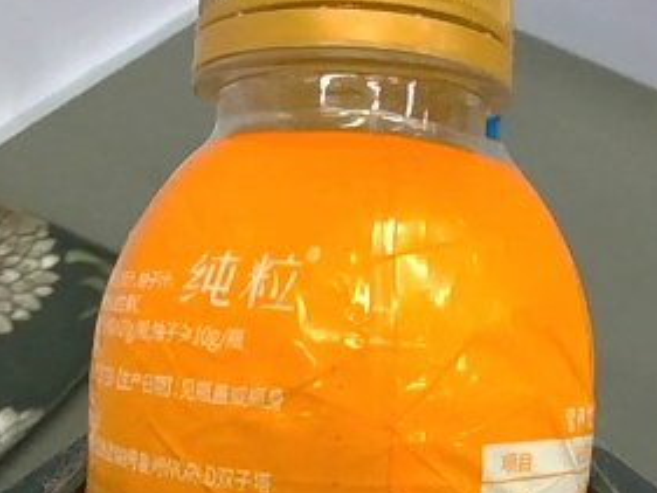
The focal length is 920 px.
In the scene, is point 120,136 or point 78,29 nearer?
point 120,136

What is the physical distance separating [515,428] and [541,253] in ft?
0.067

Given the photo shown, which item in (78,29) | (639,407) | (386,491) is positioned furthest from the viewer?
(78,29)

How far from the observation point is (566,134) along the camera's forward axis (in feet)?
2.439

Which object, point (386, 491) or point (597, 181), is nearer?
point (386, 491)

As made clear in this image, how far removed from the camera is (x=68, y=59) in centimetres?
81.2

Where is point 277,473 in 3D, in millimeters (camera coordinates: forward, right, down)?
(86, -5, 22)

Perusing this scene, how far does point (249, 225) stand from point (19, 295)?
0.568m

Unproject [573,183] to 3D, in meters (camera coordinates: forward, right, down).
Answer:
(0.704, 0.187, -0.047)

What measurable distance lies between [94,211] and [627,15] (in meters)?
0.478

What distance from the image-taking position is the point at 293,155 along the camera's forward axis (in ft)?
0.319

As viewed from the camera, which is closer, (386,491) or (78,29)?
(386,491)

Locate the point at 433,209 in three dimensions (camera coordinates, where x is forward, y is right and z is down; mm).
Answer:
(94, 11, -4)

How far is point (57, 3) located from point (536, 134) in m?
0.410

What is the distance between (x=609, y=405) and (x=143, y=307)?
0.517 m

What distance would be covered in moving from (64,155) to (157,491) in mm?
684

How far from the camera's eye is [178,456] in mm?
90

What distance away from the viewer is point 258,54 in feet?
0.319

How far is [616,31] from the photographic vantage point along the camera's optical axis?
31.90 inches

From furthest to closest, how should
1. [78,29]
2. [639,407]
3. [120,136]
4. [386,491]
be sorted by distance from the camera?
[78,29] → [120,136] → [639,407] → [386,491]

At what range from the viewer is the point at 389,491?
0.086 meters

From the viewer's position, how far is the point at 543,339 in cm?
9.5

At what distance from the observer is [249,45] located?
97 millimetres
